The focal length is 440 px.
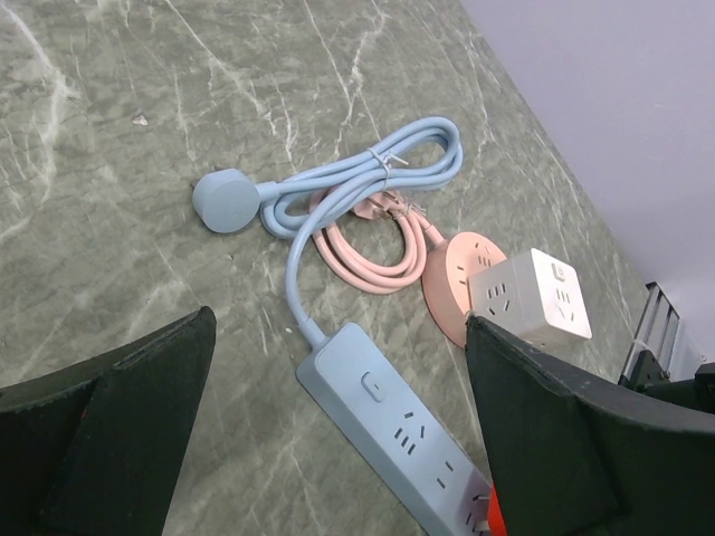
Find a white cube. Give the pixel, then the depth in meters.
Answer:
(535, 295), 0.293 meters

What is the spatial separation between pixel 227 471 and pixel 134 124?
0.679ft

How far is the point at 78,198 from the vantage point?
227 mm

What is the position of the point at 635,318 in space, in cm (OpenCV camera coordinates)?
(38.4, 6.6, 59.7)

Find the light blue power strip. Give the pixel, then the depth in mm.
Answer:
(393, 433), 252 mm

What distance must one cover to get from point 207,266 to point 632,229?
26.35 inches

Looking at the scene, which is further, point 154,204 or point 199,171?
point 199,171

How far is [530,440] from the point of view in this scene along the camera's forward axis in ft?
0.304

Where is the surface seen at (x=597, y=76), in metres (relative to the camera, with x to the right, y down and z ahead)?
(0.350, -0.282, 0.628)

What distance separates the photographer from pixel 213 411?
226mm

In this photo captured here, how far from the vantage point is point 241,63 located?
0.339 m

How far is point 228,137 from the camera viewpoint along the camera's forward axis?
30.2cm

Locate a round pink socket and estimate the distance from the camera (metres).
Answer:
[460, 271], 0.350 metres

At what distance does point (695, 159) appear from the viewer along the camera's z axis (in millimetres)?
595

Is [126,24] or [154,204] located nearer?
[154,204]

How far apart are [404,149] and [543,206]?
321 mm

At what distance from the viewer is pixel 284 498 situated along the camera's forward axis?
22.9 centimetres

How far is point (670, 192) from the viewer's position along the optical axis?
0.626 m

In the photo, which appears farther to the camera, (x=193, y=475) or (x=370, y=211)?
(x=370, y=211)

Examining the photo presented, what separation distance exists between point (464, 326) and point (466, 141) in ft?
0.860
